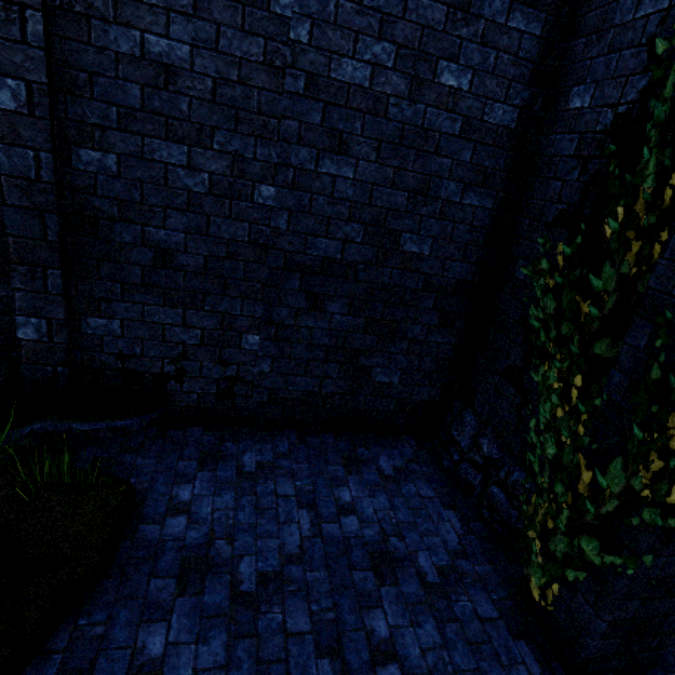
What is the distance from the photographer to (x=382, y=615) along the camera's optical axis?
332 centimetres

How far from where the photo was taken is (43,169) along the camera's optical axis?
14.5 ft

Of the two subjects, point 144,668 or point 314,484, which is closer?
point 144,668

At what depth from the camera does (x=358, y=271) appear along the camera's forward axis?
516cm

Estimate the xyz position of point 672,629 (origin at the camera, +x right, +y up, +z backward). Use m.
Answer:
(2.39, -2.09, -2.96)

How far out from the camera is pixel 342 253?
5.07m

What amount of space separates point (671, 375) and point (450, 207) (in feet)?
10.1

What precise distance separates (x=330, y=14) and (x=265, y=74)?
74 cm

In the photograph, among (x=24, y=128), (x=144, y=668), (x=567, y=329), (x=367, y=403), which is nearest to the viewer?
(x=144, y=668)

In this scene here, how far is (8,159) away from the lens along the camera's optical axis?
14.3 feet

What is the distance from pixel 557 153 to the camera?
449cm

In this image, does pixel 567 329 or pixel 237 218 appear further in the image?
pixel 237 218

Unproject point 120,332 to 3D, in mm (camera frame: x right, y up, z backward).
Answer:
(-2144, 12, -5016)

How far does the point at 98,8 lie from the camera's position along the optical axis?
4.17 m

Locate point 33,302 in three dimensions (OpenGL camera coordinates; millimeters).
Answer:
(-2786, 279, -4746)

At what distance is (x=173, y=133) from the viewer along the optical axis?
4512 millimetres

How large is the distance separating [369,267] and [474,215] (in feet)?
4.12

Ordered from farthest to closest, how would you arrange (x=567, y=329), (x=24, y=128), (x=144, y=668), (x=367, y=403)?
1. (x=367, y=403)
2. (x=24, y=128)
3. (x=567, y=329)
4. (x=144, y=668)

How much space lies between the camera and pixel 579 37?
14.5ft

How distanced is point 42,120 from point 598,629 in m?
5.69

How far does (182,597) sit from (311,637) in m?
0.96

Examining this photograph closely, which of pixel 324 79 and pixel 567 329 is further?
pixel 324 79

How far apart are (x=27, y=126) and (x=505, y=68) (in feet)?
13.8
